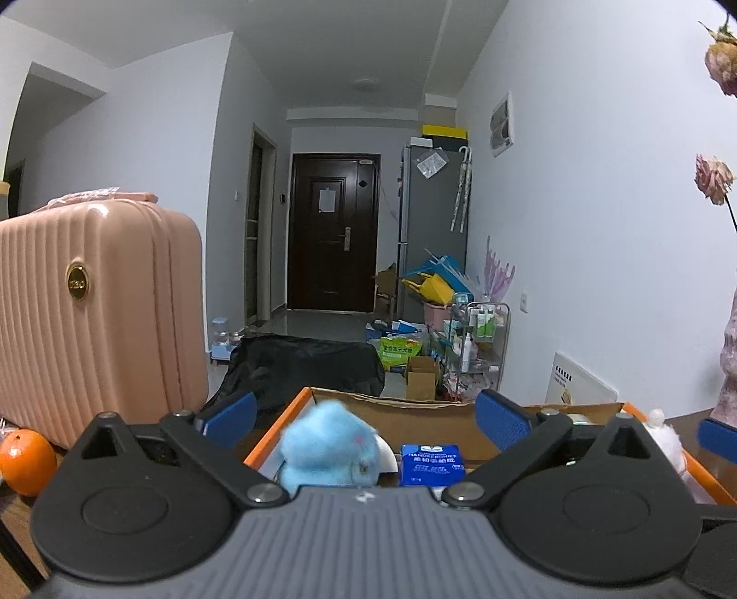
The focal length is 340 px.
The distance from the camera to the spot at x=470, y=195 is 2.62 m.
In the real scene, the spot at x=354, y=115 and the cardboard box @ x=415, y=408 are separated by 4.42 m, point to point.
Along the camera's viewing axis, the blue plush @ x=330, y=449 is 0.22 m out.
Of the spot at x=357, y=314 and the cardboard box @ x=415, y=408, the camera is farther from the spot at x=357, y=314.
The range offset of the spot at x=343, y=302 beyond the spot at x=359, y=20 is 2.71 m.
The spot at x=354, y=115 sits 3.91 m from the camera.
